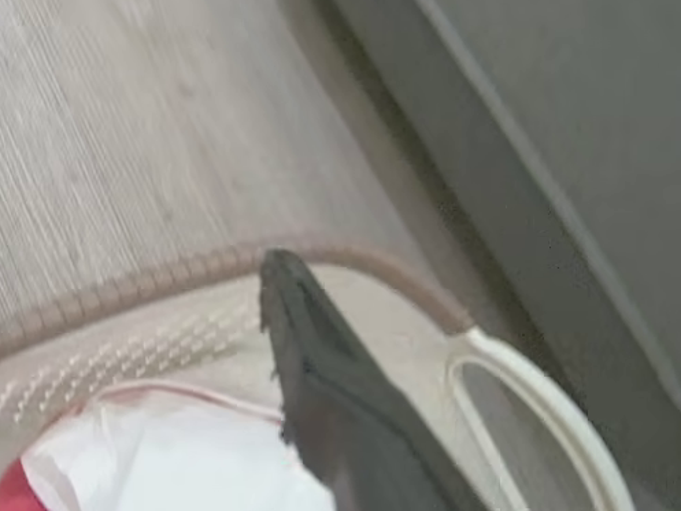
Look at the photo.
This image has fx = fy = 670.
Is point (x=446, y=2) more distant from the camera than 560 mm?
no
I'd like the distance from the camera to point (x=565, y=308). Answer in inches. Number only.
17.0
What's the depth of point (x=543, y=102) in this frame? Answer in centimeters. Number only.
37.9
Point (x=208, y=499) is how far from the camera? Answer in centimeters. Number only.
25.5
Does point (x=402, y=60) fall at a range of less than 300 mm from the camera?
no
